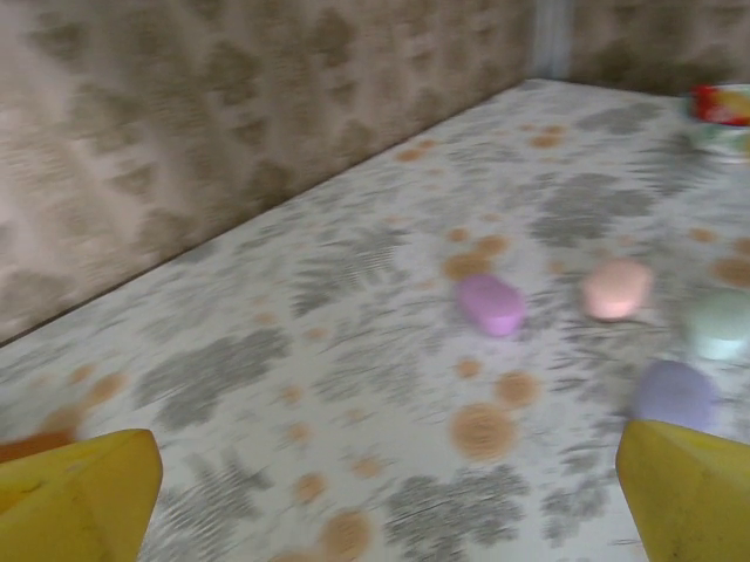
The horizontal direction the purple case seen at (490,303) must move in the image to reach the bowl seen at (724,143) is right.
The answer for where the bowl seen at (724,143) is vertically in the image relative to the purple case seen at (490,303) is up.
